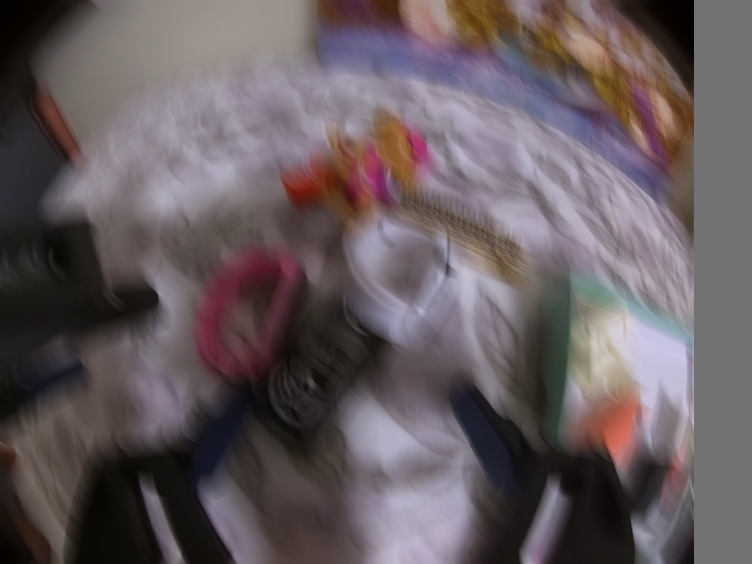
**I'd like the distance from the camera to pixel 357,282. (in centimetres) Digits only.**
10.2

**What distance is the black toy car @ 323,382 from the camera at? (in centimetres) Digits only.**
9.3

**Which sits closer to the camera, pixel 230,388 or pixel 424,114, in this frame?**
pixel 230,388

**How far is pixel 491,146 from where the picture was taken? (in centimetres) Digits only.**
17.0

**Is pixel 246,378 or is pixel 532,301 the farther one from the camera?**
pixel 532,301

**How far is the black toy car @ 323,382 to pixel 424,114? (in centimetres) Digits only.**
24.2

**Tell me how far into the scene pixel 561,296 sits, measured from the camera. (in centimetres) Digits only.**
10.7

